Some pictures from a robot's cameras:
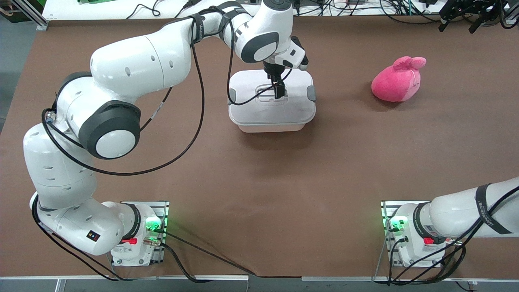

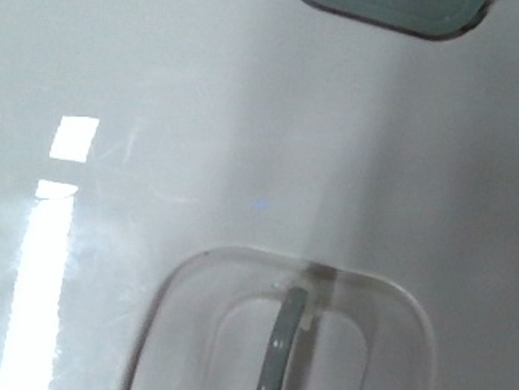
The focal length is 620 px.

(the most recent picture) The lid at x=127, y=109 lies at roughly 23 cm from the camera.
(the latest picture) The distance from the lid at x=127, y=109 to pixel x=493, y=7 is 14 cm.
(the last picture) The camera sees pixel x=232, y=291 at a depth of 23 cm.
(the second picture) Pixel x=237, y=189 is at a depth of 23 cm.
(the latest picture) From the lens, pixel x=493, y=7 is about 23 cm away.
